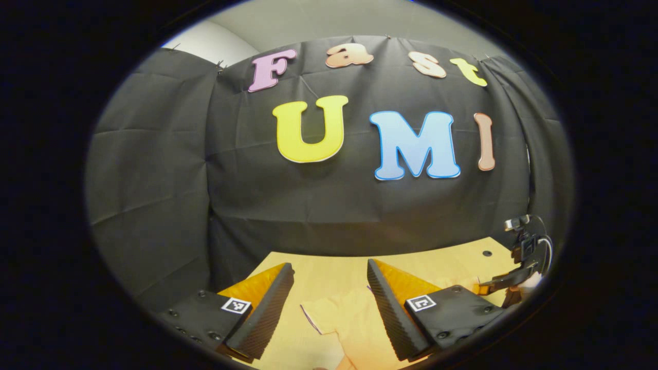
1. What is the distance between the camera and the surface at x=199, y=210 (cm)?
About 65.7cm
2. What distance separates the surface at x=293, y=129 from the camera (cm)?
About 61.6cm
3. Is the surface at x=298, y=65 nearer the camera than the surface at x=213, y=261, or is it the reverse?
The surface at x=298, y=65
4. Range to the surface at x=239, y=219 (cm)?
About 72.0cm
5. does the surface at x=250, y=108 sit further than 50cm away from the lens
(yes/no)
Yes
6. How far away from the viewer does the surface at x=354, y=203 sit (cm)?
About 63.1cm
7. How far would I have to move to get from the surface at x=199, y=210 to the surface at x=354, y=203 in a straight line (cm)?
About 78.4cm
